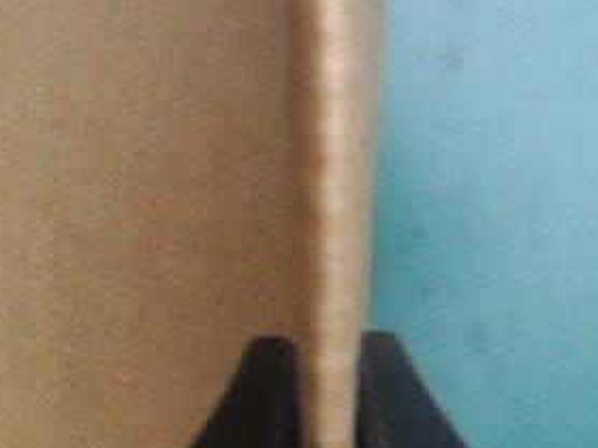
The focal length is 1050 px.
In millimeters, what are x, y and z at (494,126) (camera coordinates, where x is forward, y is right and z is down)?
(236, 44, -22)

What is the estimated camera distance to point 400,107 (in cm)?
23.4

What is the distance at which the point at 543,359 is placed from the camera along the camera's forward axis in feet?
0.80

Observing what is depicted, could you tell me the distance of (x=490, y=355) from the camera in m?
0.24

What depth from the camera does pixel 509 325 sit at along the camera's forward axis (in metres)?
0.24

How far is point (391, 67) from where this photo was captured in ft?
0.76

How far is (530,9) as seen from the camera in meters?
0.23

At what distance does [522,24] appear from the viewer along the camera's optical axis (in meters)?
0.23

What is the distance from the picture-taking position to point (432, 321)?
9.51 inches

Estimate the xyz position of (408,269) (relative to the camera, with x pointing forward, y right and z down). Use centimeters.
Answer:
(24.0, 2.5, 1.0)

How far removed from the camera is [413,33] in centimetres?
23.2
